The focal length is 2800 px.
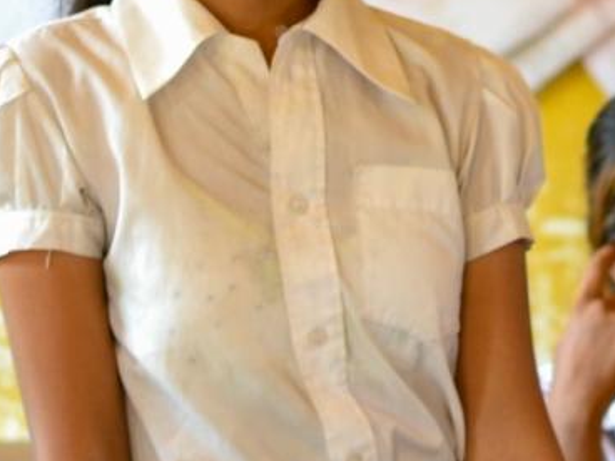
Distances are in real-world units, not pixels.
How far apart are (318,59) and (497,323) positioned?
181 millimetres

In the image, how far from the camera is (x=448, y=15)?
430 centimetres

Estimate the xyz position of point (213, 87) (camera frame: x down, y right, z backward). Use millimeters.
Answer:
(-79, -52, -1572)

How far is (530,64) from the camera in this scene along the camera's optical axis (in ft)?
14.2

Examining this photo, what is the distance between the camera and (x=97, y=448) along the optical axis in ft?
4.98

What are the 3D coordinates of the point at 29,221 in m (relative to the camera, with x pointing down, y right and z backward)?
(0.00, -0.15, -1.51)

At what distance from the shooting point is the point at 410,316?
5.11ft

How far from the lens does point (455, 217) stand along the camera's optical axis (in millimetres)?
1589

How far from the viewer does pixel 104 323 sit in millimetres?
1529

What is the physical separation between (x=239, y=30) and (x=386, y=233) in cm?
14

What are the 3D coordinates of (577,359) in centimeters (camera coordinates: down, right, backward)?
(11, 23, -234)

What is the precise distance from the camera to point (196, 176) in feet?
5.08

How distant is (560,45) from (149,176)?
9.36 feet

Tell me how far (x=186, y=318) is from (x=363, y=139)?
150 millimetres

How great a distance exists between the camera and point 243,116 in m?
1.57

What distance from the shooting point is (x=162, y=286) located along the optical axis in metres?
1.52
